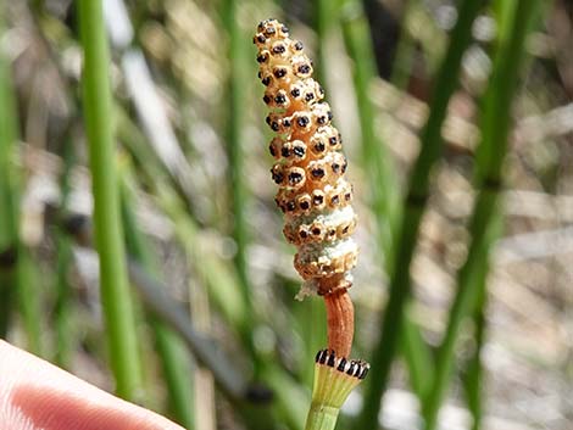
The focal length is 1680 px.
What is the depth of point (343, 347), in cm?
14.9
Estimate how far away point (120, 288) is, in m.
0.176
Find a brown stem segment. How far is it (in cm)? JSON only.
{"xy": [339, 322], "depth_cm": 15.0}
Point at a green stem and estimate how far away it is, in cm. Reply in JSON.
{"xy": [159, 328], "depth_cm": 23.4}
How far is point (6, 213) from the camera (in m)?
0.208
